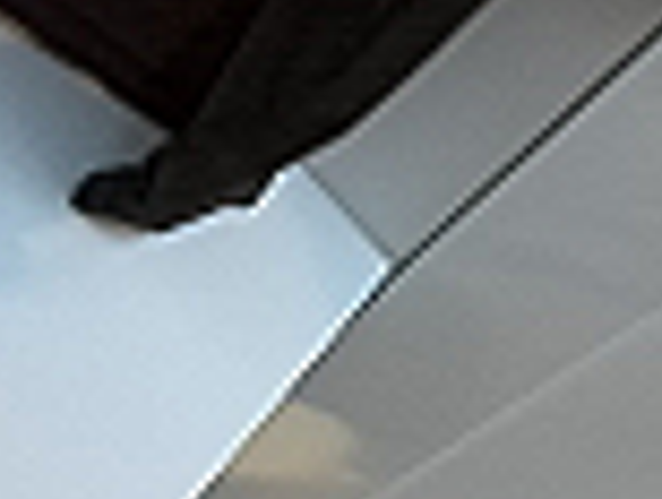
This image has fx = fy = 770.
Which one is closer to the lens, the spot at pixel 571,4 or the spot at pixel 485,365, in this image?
the spot at pixel 571,4
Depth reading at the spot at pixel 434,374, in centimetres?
approx. 43.4 cm
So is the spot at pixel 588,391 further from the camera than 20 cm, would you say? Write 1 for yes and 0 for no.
1
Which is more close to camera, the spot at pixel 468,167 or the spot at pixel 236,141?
the spot at pixel 236,141
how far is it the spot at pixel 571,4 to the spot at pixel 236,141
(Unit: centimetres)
approx. 14.9 cm
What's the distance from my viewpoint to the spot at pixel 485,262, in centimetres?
approx. 38.8 cm
